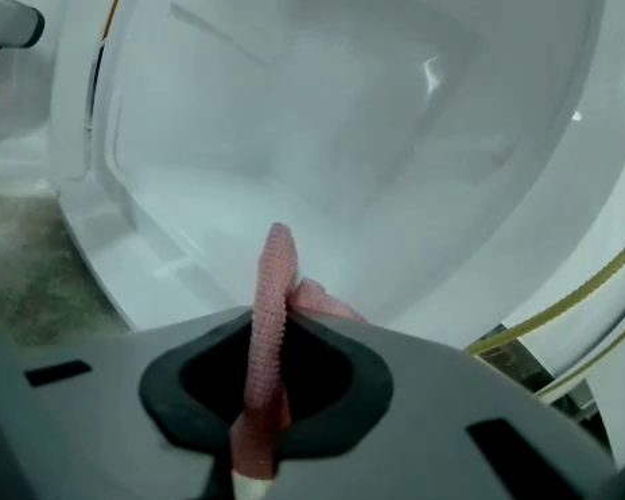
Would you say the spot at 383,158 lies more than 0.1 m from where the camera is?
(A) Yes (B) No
(A)
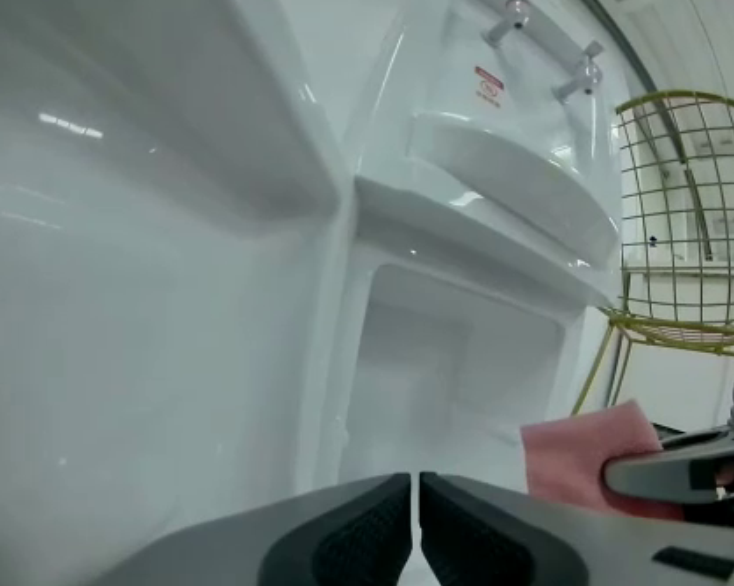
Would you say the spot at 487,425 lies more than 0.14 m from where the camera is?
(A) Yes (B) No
(A)
